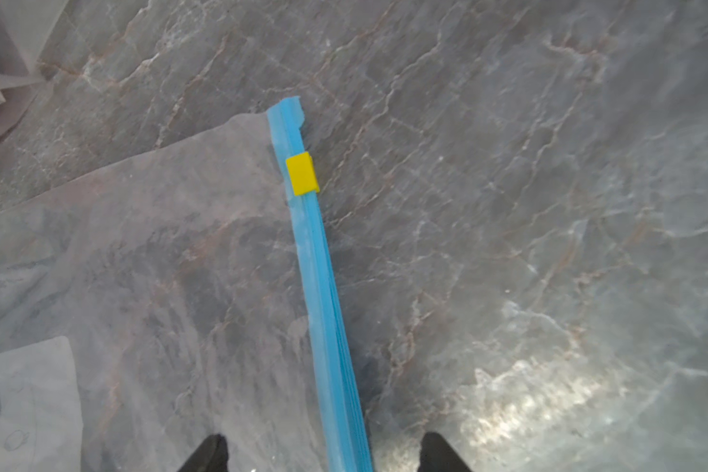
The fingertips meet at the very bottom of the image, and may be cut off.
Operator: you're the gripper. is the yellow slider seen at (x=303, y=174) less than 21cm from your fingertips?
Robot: yes
